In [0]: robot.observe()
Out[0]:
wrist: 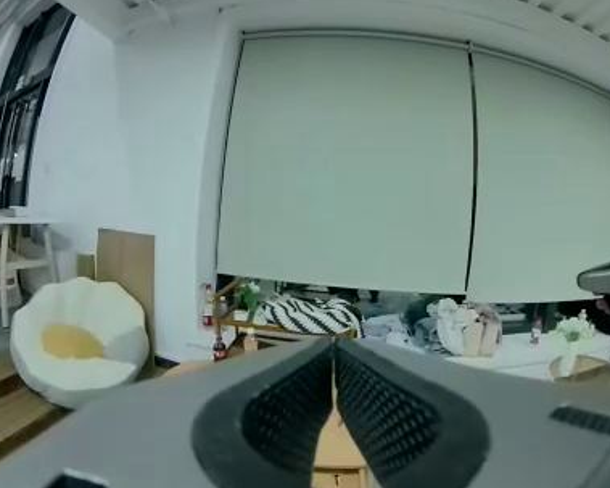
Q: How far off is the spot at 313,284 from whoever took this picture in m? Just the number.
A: 1.62
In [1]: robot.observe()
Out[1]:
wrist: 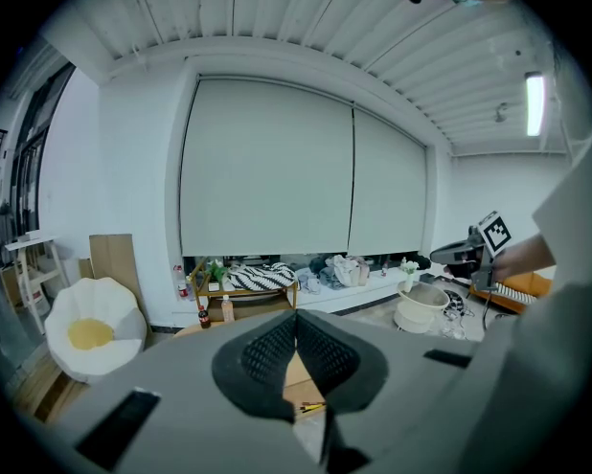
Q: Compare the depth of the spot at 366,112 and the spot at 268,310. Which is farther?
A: spot at 366,112
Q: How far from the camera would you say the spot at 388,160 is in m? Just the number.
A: 1.68
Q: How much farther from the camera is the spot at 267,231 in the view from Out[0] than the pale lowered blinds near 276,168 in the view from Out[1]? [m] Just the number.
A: 0.36
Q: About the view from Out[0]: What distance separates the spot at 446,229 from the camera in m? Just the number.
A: 1.44
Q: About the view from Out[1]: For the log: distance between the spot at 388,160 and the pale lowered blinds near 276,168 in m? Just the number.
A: 1.57
